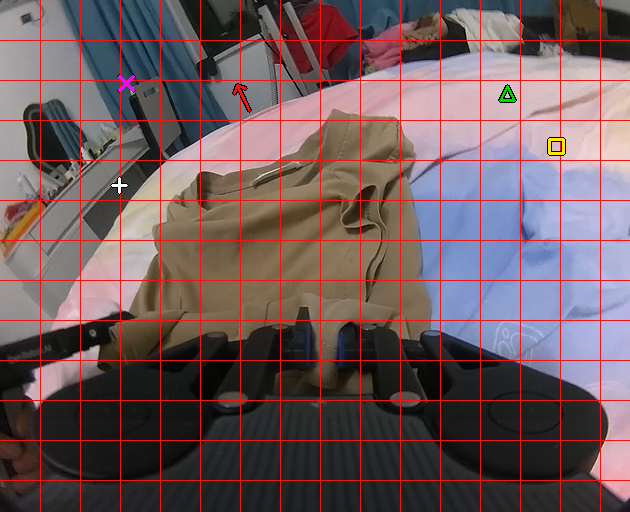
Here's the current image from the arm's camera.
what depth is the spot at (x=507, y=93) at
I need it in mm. 292
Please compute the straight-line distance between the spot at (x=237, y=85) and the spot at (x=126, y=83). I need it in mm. 788
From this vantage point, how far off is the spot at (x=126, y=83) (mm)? 1376
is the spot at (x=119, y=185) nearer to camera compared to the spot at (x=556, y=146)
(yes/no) No
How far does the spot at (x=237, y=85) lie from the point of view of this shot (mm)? 1473
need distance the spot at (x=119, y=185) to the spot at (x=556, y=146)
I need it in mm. 2014
